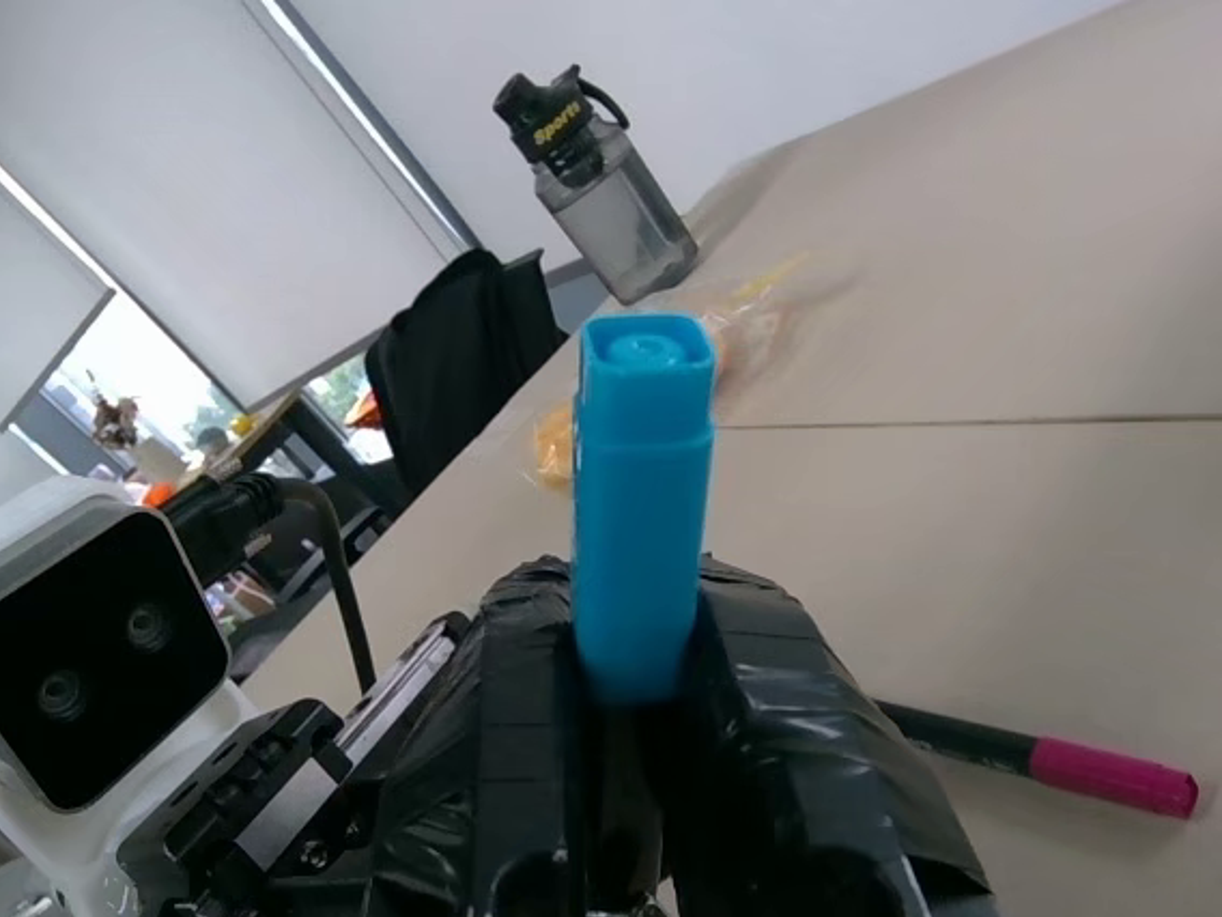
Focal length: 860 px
Operator: Looking at the blue-capped pen at 642,496, how wide is it? Report lengths in centimetres. Tell me briefly.
Robot: Just about 1 centimeter.
Operator: What depth would a depth sensor at the camera report for the blue-capped pen at 642,496? Report lengths in centimetres. Answer in a sentence.
Robot: Its depth is about 7 centimeters.
Operator: What would a ruler say the blue-capped pen at 642,496 is, lengthwise? Report lengths in centimetres. Answer in a sentence.
Robot: I'd guess 3 centimeters.
Operator: distance from camera to the pink-capped pen at 1040,758? Report lengths in centimetres. Tell me briefly.
Robot: 21 centimeters from the camera.
